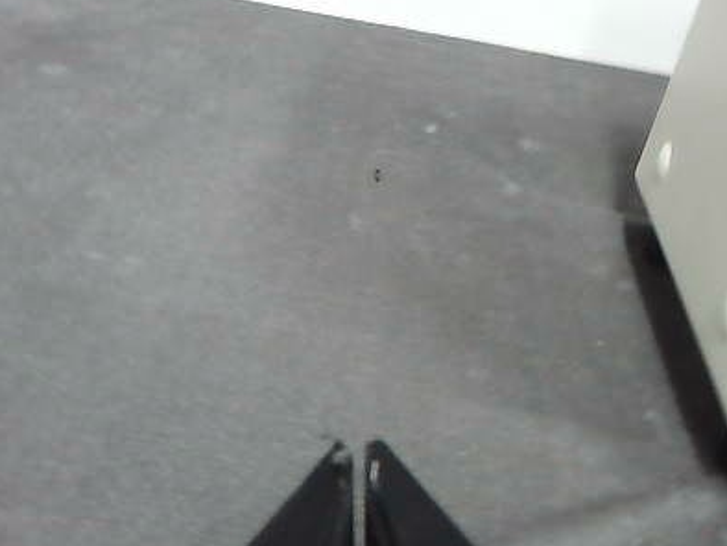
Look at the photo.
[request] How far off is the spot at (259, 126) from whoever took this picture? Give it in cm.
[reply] Approximately 49.4 cm.
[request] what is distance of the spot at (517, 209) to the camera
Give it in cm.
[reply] Depth: 45.6 cm.
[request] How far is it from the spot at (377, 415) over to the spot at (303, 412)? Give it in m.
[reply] Estimated: 0.027 m.
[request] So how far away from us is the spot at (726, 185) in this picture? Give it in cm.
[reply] The depth is 32.4 cm.
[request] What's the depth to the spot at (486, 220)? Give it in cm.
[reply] Estimated at 44.0 cm.
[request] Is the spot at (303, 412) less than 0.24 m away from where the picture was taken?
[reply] no
